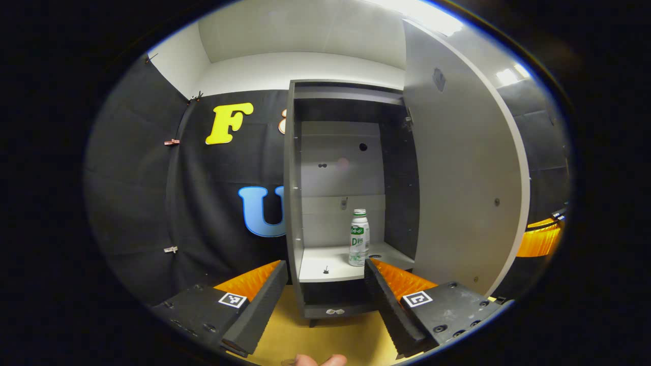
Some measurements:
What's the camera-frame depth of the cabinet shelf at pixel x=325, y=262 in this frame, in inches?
19.0 in
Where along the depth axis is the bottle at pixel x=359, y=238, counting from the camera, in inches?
17.5 in
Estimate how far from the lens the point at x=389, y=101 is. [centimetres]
44.3 cm
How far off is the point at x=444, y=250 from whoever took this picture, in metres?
0.281 m
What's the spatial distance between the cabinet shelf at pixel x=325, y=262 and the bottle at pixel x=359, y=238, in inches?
6.1 in
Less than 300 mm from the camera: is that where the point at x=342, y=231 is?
no
